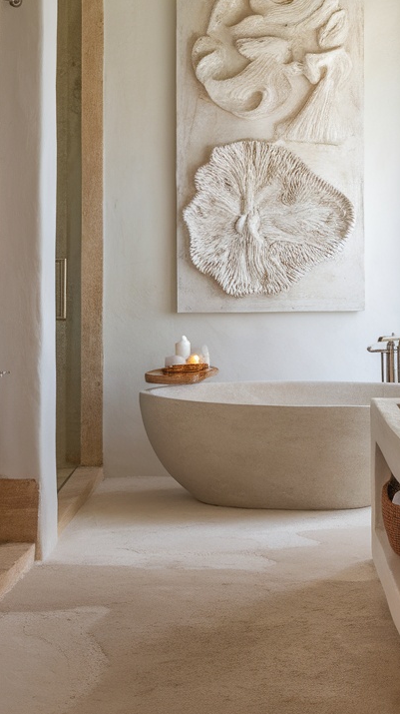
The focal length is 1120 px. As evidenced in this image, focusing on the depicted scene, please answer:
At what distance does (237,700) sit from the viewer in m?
2.62

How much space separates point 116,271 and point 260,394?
943mm

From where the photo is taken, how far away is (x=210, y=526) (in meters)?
4.48

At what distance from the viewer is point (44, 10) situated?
3967mm

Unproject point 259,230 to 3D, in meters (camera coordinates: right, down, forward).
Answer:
(0.29, -0.62, 5.45)

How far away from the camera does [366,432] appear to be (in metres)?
4.50

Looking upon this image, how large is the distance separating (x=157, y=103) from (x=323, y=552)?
2514 mm

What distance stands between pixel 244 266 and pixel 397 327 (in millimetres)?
820

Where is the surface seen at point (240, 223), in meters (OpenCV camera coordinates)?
(0.20, -0.65, 5.44)

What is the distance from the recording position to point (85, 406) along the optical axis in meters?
5.52

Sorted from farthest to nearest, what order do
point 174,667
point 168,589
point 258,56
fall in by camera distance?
1. point 258,56
2. point 168,589
3. point 174,667

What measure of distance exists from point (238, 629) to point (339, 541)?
1101 millimetres

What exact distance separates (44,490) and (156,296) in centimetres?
170

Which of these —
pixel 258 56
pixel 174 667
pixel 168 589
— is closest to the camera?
pixel 174 667

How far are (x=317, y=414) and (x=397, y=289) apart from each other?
4.13 feet

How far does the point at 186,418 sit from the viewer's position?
4.69m

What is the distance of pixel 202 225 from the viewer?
214 inches

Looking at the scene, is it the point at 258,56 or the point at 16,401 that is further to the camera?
the point at 258,56

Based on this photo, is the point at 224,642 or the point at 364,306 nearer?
the point at 224,642

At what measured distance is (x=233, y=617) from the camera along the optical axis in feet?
10.7

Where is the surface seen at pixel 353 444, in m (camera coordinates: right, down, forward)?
(0.62, 0.35, 4.55)

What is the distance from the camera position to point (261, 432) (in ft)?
15.0
